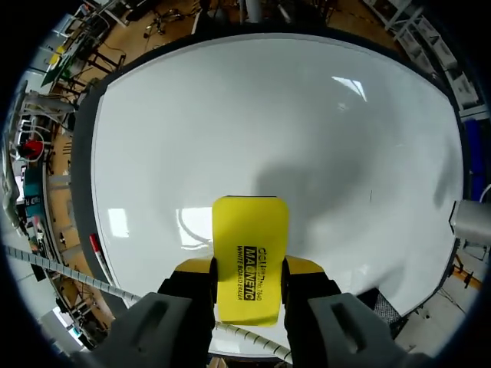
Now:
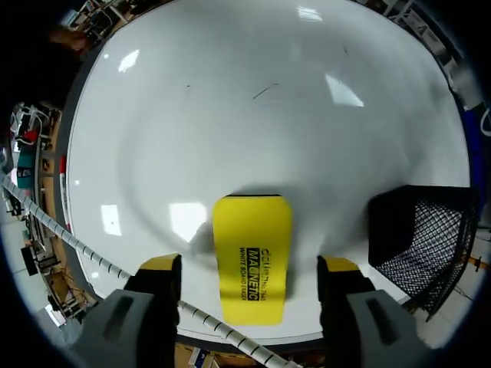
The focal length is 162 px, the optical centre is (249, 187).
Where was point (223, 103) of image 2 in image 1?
hidden
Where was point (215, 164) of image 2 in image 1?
hidden
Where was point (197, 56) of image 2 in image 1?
hidden
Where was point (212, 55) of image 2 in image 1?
hidden
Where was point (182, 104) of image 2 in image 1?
hidden
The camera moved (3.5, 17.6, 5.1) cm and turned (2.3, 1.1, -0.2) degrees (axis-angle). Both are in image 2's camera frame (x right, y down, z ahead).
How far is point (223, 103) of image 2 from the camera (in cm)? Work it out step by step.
Same point in image 1: hidden, so can't triangulate
Depth by eye ≈ 12.3 cm
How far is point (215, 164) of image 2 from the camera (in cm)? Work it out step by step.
Same point in image 1: hidden, so can't triangulate
Depth by eye ≈ 12.5 cm
